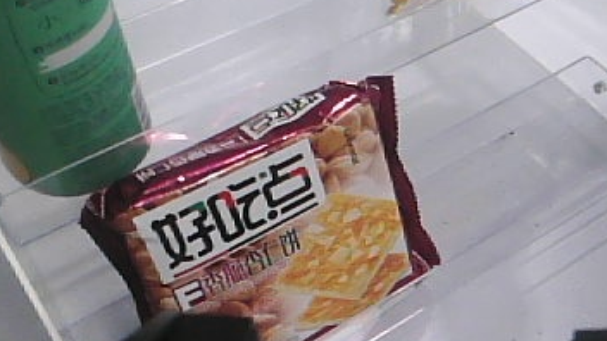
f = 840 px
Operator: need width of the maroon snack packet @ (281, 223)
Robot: I'd estimate 13.5 centimetres.
